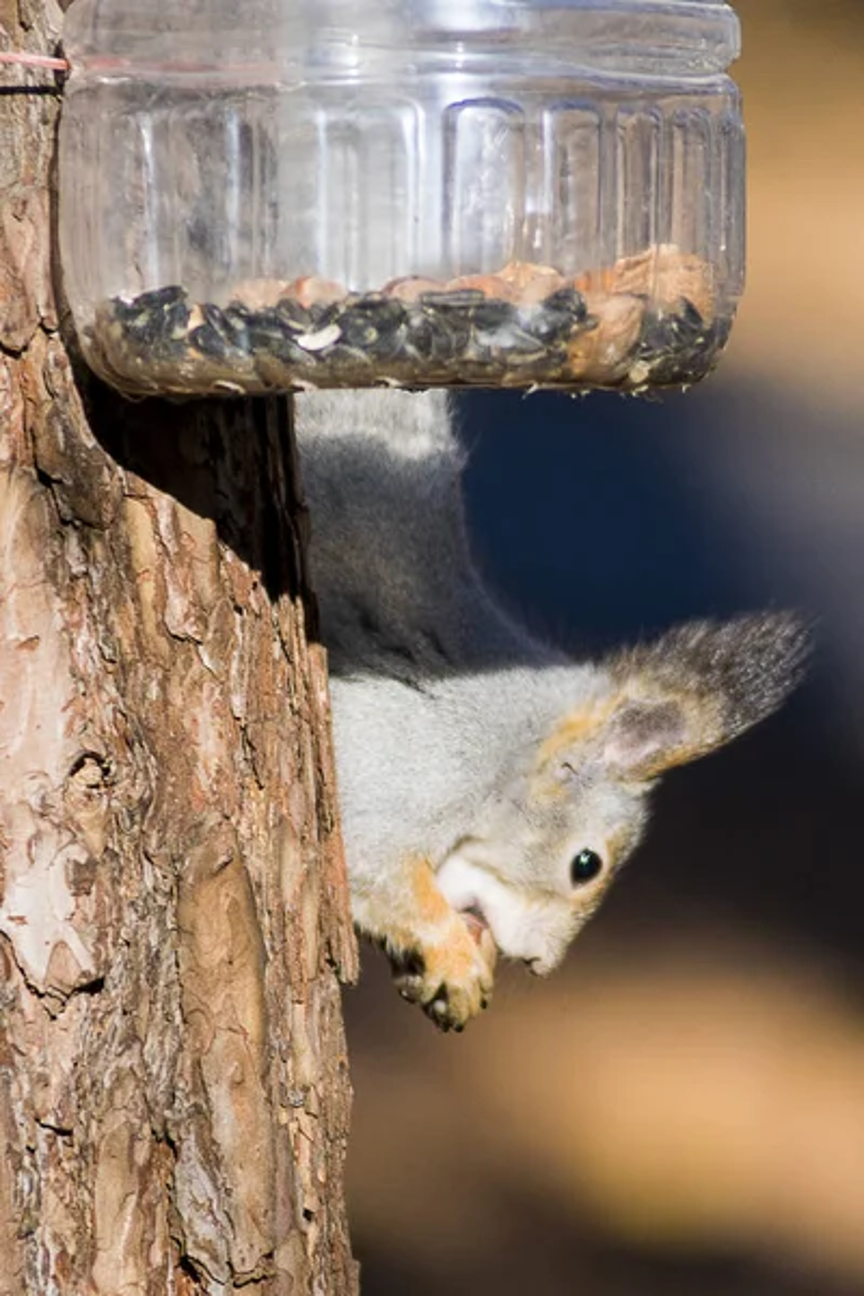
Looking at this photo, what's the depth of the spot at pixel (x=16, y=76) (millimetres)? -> 576 mm.
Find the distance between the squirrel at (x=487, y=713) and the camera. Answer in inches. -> 30.7 in.
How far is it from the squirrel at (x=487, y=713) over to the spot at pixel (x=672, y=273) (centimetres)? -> 21.2 cm.
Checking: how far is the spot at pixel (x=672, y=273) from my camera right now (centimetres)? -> 58.6 cm.
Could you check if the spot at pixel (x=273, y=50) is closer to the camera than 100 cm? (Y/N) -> Y.
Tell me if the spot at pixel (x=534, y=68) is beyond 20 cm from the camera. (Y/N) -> Y.
